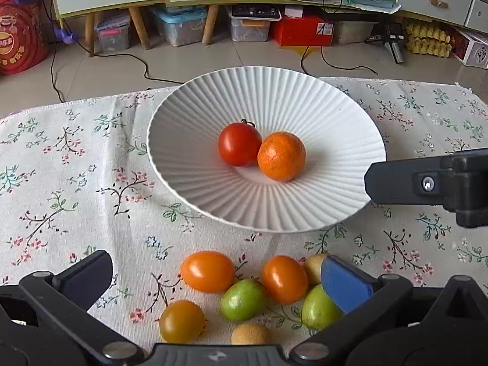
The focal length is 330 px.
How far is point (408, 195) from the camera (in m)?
0.109
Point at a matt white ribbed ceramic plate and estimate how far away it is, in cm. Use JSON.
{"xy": [342, 140], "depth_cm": 29.2}
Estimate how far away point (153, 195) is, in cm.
28.0
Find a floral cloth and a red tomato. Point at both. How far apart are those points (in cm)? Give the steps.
Floral cloth: pixel (62, 183), depth ≈ 29.0 cm
Red tomato: pixel (240, 140), depth ≈ 27.6 cm
Offset across the image ≈ 17.2 cm
Depth offset = 29.0 - 27.6 = 1.4 cm
Straight-line distance = √(offset across the image² + depth offset²) = √(17.2² + 1.4²) = 17.3 cm
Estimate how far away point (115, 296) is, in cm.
22.0
